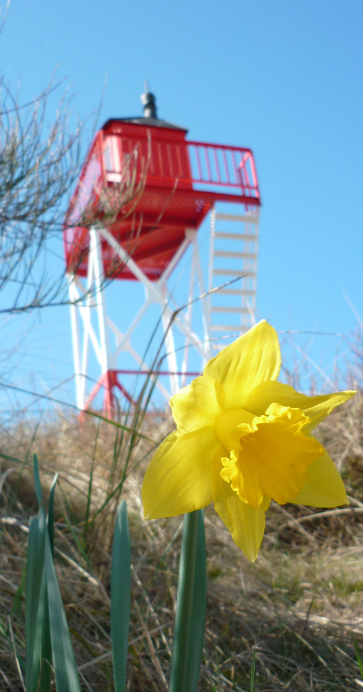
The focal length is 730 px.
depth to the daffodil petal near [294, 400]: 11.2 in
